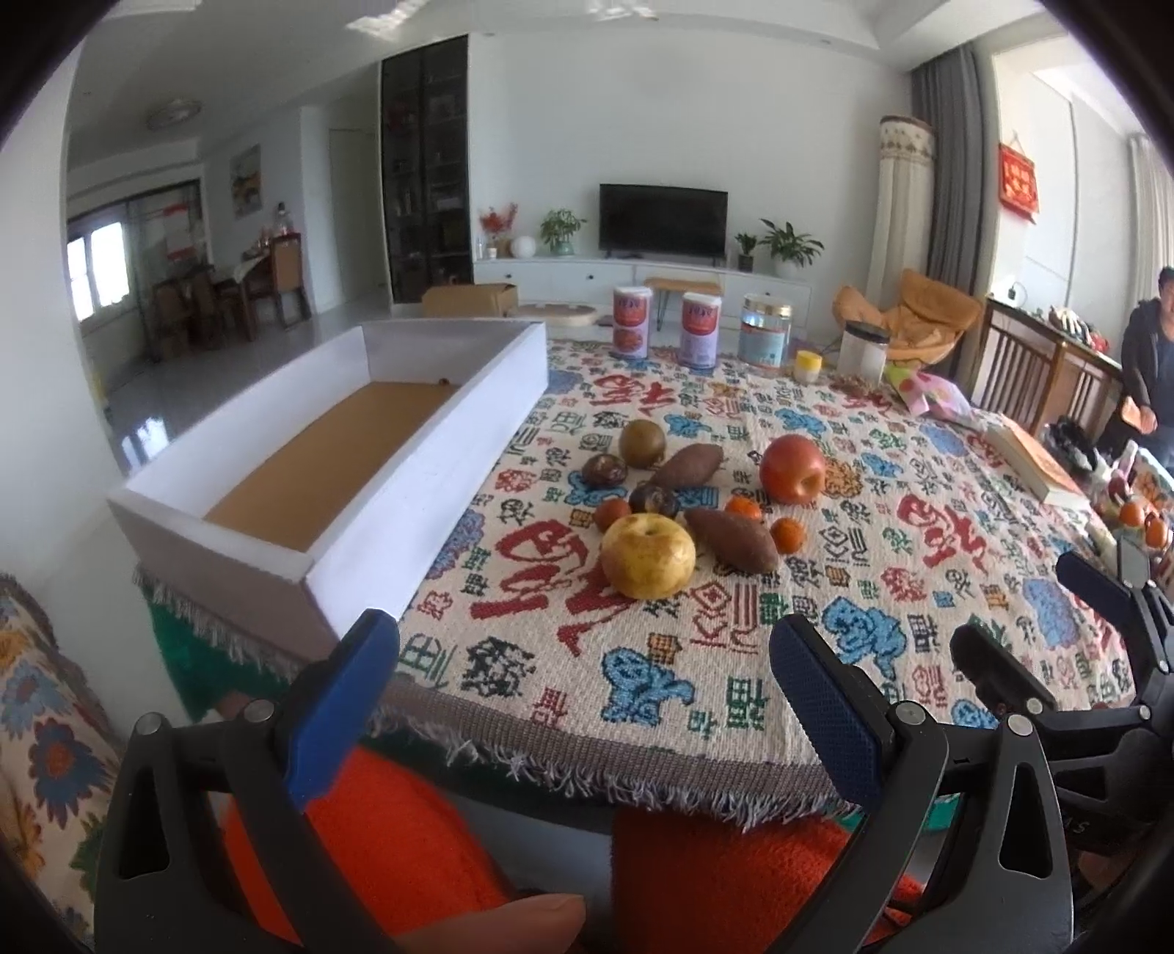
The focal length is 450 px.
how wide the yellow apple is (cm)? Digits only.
6.5
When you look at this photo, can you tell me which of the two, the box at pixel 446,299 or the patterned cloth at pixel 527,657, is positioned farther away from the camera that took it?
box
